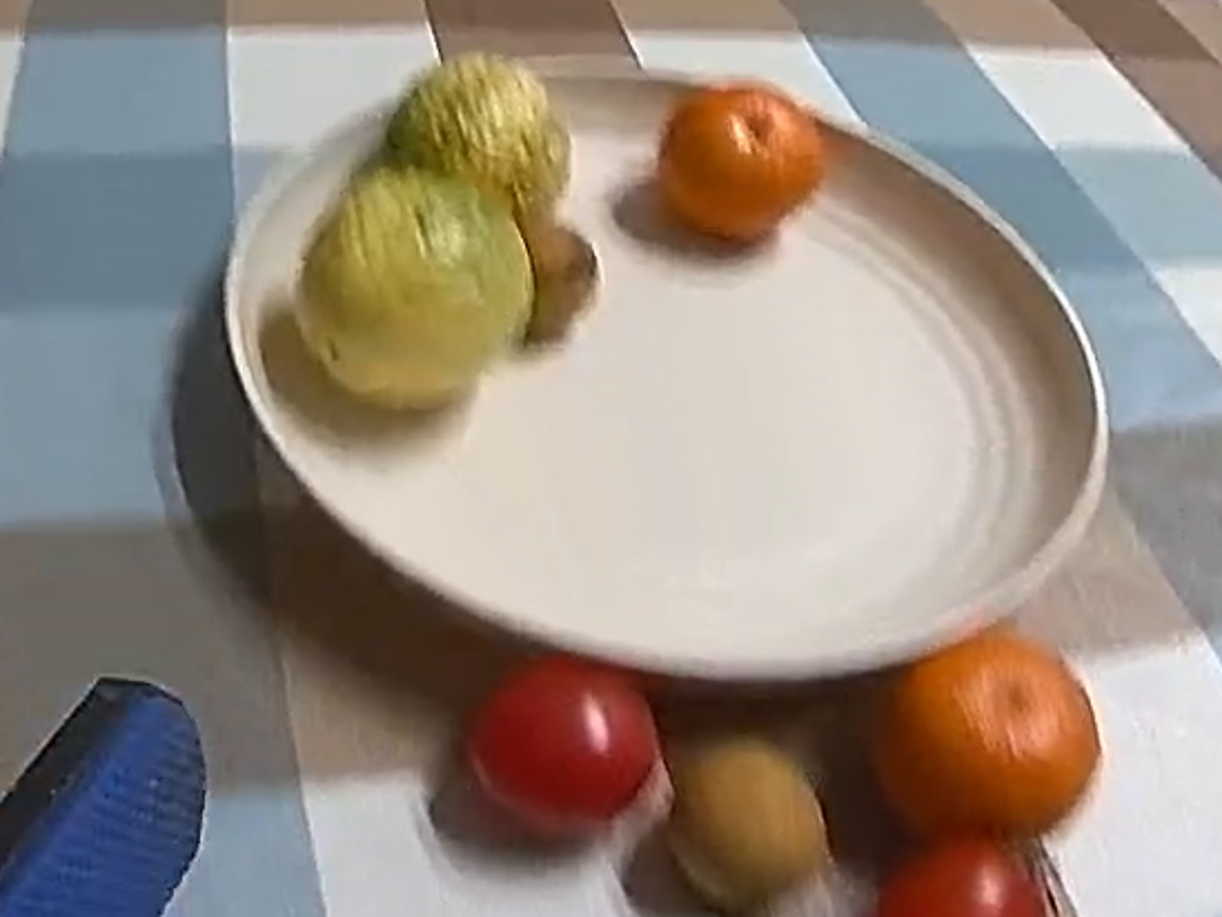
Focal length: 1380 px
If a depth image from this camera shows near things brighter, would the brown kiwi appear darker than the orange at (740, 159)? Answer: no
Would the brown kiwi need a longer hook than the orange at (740, 159) to pull it in to the camera? Answer: no
Treating the picture as a map oriented with north at the top, which is further south: the brown kiwi or the orange at (740, 159)? Answer: the brown kiwi
